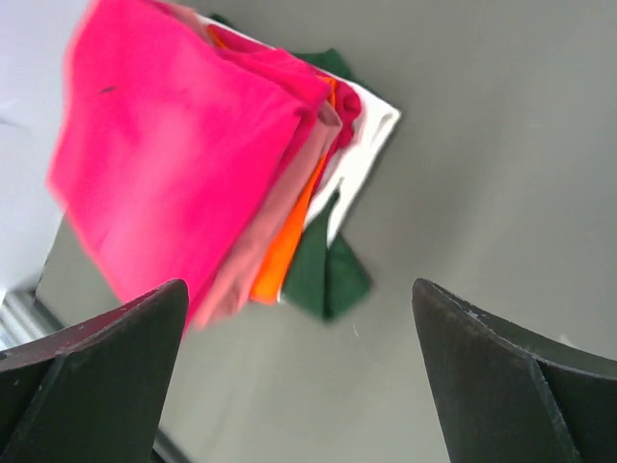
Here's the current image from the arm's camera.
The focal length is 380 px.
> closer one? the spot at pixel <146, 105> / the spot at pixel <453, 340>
In the comparison between the spot at pixel <146, 105> and the spot at pixel <453, 340>, the closer to the camera is the spot at pixel <453, 340>.
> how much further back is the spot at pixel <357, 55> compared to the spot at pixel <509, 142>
The difference in camera distance, the spot at pixel <357, 55> minus the spot at pixel <509, 142>, is 58 mm.
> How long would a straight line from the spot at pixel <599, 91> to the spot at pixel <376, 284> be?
From the spot at pixel <599, 91> to the spot at pixel <376, 284> it is 209 mm.
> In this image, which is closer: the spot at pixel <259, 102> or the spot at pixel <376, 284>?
From the camera's viewpoint, the closer of the spot at pixel <259, 102> and the spot at pixel <376, 284> is the spot at pixel <259, 102>.
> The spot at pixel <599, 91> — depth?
The camera sees the spot at pixel <599, 91> at a depth of 255 mm.
